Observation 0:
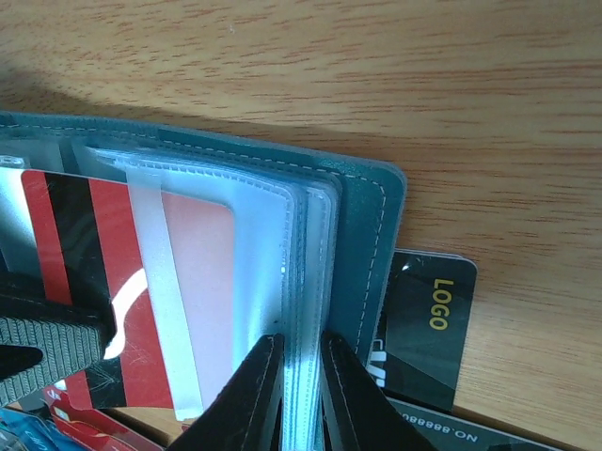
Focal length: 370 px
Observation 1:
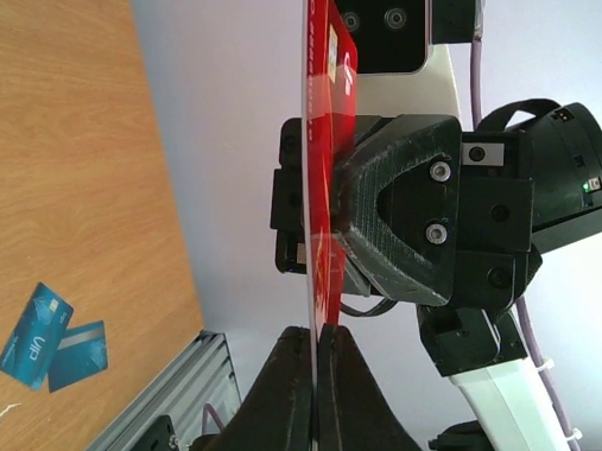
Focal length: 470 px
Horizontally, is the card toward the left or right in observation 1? Left
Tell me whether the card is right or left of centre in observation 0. Right
